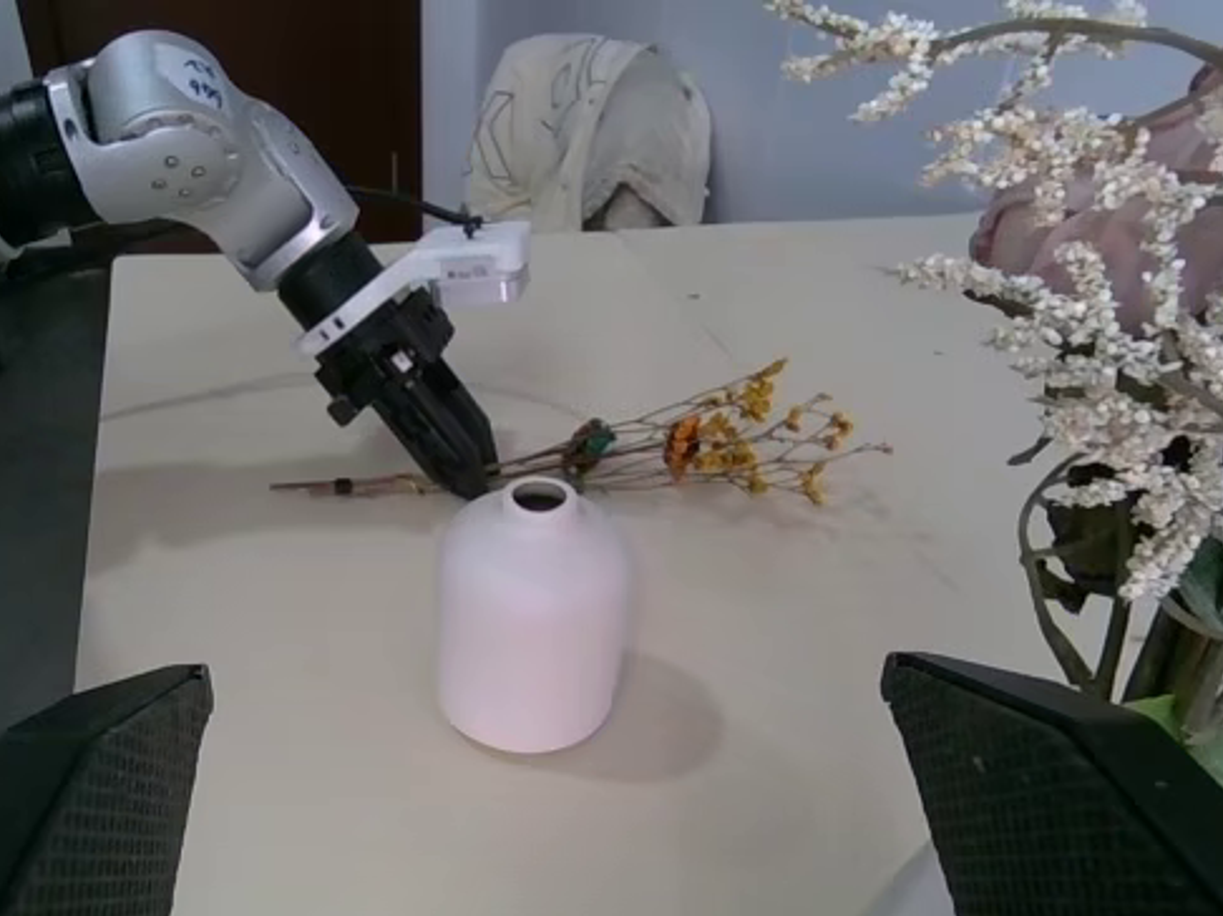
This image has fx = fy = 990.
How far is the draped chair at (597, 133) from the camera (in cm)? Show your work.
True size: about 30.2 cm
Endpoints: (474, 133), (710, 133)
Size in the image = 710 - 474 = 236 px
Distance from the camera = focal length * true size / size in the image = 990 * 30.2 / 236 = 126.7 cm
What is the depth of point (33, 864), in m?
0.06
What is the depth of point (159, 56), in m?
0.39
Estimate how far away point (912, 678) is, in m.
0.10
